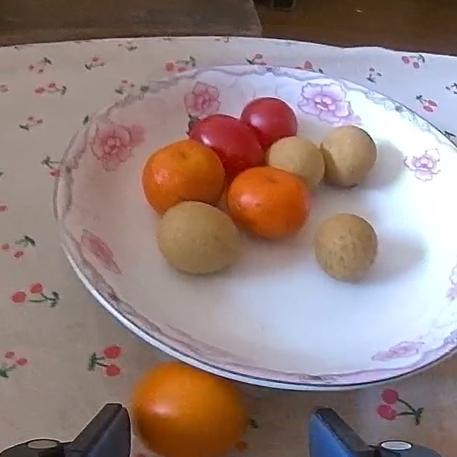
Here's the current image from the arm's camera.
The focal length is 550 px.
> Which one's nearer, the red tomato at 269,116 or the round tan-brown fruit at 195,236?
The round tan-brown fruit
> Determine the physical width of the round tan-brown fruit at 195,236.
Approx. 31 mm
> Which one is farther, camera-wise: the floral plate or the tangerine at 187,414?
The floral plate
